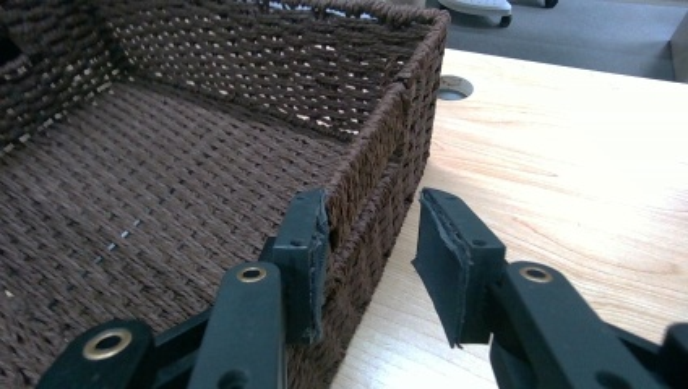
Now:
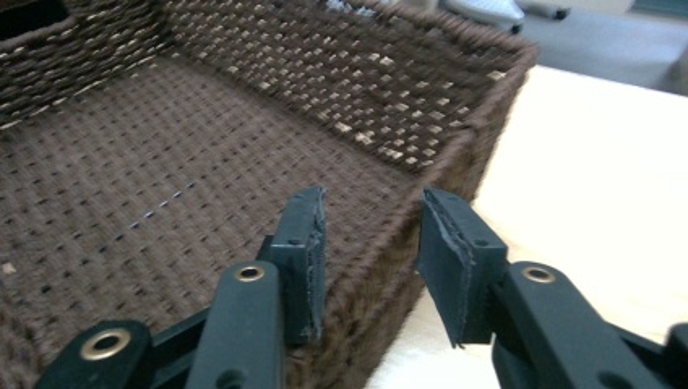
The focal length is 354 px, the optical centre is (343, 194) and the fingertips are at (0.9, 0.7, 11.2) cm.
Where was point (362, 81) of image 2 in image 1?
[311, 72]
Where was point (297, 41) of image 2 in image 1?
[246, 46]
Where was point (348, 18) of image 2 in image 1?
[288, 17]
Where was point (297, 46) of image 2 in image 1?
[247, 50]
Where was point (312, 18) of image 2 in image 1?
[256, 23]
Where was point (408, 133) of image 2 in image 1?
[359, 111]
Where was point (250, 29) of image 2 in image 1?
[200, 42]
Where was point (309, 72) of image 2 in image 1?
[261, 72]
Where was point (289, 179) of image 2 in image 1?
[261, 170]
